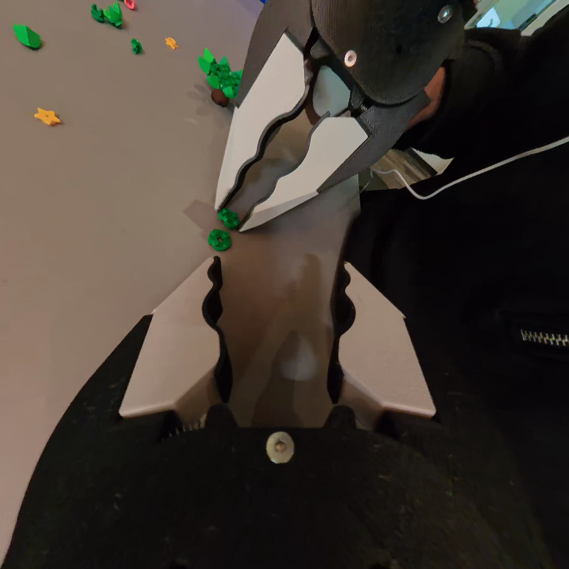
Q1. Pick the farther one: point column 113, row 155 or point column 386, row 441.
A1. point column 113, row 155

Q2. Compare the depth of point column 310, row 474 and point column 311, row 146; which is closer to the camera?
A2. point column 310, row 474

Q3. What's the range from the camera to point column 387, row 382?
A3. roughly 0.068 metres

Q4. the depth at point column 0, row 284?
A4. roughly 0.102 metres

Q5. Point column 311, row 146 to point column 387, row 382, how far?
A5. roughly 0.133 metres

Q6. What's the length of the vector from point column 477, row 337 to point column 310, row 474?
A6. roughly 0.149 metres

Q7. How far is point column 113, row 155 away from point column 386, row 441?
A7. roughly 0.198 metres

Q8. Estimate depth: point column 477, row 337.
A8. roughly 0.144 metres

